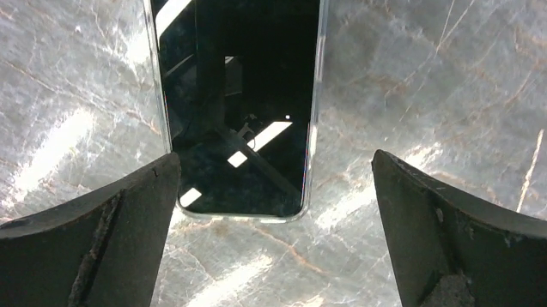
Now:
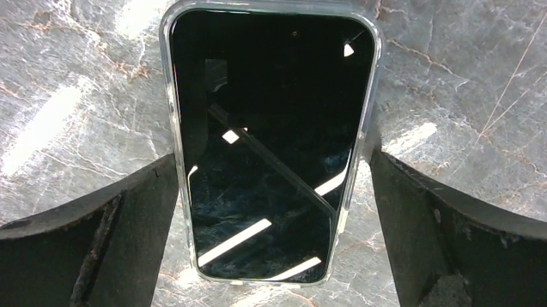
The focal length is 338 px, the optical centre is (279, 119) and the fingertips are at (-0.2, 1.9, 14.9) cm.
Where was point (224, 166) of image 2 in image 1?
[198, 81]
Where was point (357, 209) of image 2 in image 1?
[330, 135]
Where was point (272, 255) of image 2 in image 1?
[249, 183]
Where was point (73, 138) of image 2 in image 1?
[61, 62]
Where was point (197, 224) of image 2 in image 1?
[175, 146]
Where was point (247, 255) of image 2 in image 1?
[225, 185]
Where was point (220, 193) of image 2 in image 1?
[195, 110]
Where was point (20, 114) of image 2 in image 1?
[14, 38]
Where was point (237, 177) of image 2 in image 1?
[210, 90]
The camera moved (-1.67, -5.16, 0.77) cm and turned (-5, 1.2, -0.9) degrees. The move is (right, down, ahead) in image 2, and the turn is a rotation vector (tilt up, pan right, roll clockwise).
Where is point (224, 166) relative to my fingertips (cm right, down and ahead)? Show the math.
Same point in image 1: (198, 81)
Lens distortion: small
Without the rotation = (198, 81) rotated by (5, -1.2, 0.9) degrees = (190, 49)
Parallax in y = 49 - 166 = -117 px
Pixels from centre = 49 - 119 = -70 px
Depth = (focal length × move down - pixels from centre × move ahead) / parallax = (338 × (-5.16) - (-70) × 0.77) / (-117) = (-1744.08 - (-53.9)) / (-117) = -1690.18 / (-117) = 14.4 cm
Right of the camera = (x - centre x) × depth / focal length = (224 - 279) × 14.4 / 338 = -2.3 cm
Down from the camera = (y - centre y) × depth / focal length = (166 - 119) × 14.4 / 338 = 2.0 cm
From the fingertips = (right, down, depth) - fingertips = (-2.3, 2.0, 14.4) - (-0.2, 1.9, 14.9) = (-2.1, 0.1, -0.5) cm
Would closing now pinch that exact spot? maybe
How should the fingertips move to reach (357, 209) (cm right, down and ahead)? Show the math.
Same point in image 1: (330, 135)
Lens distortion: small
Without the rotation = (330, 135) rotated by (5, -1.2, 0.9) degrees = (323, 106)
Parallax in y = 106 - 209 = -103 px
Pixels from centre = 106 - 119 = -13 px
Depth = (focal length × move down - pixels from centre × move ahead) / parallax = (338 × (-5.16) - (-13) × 0.77) / (-103) = (-1744.08 - (-10.01)) / (-103) = -1734.07 / (-103) = 16.8 cm
Right of the camera = (x - centre x) × depth / focal length = (357 - 279) × 16.8 / 338 = 3.9 cm
Down from the camera = (y - centre y) × depth / focal length = (209 - 119) × 16.8 / 338 = 4.5 cm
From the fingertips = (right, down, depth) - fingertips = (3.9, 4.5, 16.8) - (-0.2, 1.9, 14.9) = (4.1, 2.6, 1.9) cm
Would closing now pinch that exact spot? no
